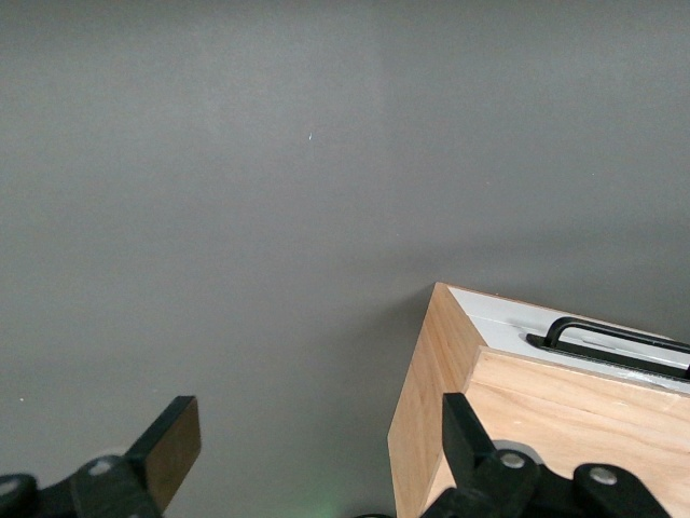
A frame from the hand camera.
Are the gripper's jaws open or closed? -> The gripper's jaws are open, with a wide gap between them.
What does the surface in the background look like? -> It is a plain, smooth grey surface with a few tiny light specks.
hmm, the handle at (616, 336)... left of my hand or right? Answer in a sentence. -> Relative to my fingers, the handle at (616, 336) is on my right.
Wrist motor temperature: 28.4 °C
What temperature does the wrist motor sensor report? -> The wrist motor sensor reports 28.4 °C.
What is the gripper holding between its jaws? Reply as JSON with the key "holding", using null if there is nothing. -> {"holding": null}
